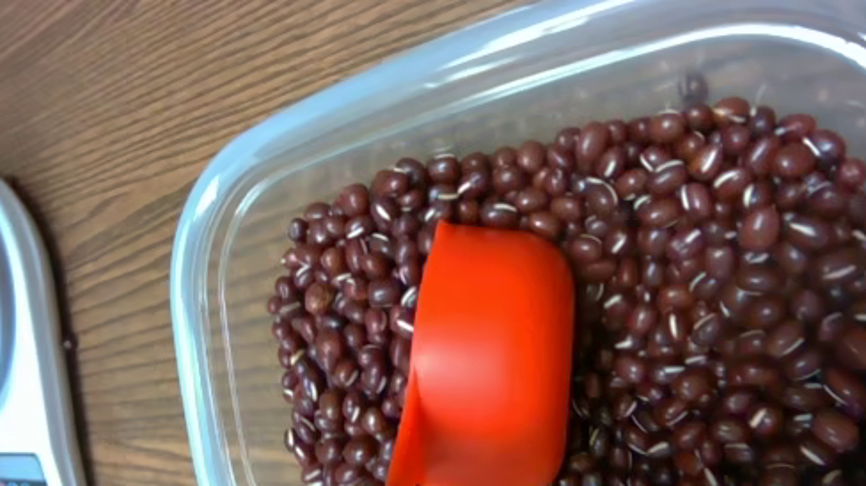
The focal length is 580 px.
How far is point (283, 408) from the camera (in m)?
0.23
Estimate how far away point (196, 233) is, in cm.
13.7
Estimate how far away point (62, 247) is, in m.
0.30
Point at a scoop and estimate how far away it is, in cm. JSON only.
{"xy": [483, 433], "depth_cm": 11.0}
